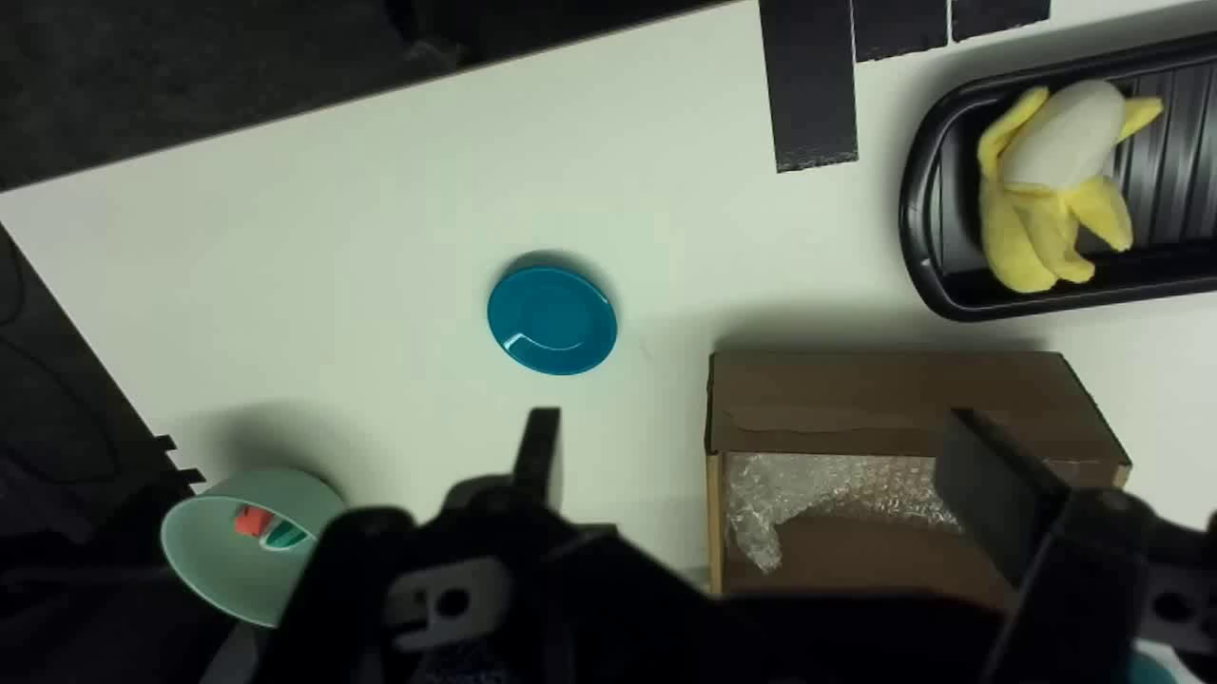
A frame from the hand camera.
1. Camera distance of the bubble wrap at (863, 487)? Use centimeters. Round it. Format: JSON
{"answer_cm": 54}
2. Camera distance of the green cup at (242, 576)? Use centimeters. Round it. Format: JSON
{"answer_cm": 66}
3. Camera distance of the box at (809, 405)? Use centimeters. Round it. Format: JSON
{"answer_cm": 45}
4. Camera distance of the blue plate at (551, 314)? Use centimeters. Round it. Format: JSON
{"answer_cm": 53}
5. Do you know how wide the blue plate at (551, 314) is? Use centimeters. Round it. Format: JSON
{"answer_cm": 10}
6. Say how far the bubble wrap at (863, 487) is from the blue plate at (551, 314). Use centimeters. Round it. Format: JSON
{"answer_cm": 27}
